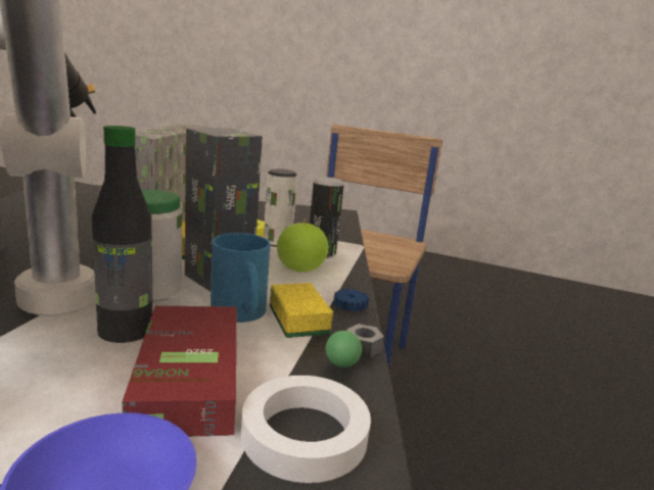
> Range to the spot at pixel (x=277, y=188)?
It's roughly 874 mm from the lens.
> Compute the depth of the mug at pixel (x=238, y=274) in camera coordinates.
609 mm or so.
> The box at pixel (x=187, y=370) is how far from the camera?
About 458 mm from the camera.
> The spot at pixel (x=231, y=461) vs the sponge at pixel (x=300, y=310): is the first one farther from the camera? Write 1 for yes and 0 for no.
0
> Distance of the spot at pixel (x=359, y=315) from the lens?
The camera is 683 mm from the spot at pixel (x=359, y=315).
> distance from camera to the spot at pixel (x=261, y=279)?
Close to 627 mm.
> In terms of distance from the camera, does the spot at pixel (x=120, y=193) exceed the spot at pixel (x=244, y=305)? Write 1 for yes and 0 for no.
0
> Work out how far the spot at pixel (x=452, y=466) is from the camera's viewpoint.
1456 mm.
